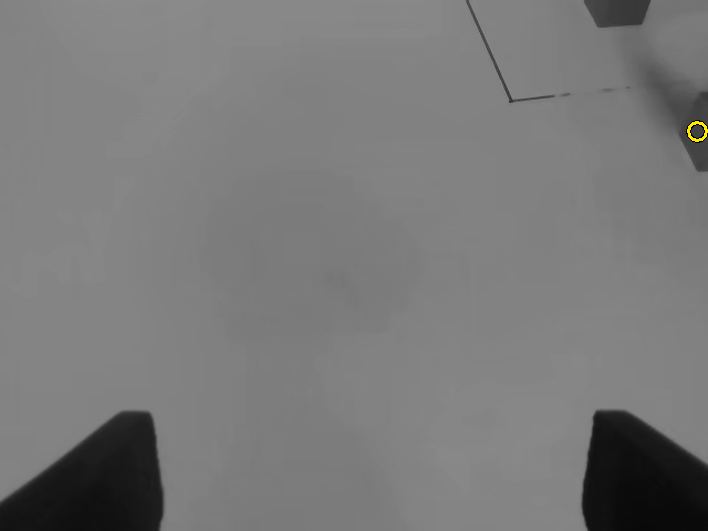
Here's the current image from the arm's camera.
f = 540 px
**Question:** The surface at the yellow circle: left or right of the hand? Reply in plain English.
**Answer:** Right!

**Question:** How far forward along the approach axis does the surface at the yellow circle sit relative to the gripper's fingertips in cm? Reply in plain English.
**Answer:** The surface at the yellow circle: 34.9 centimetres.

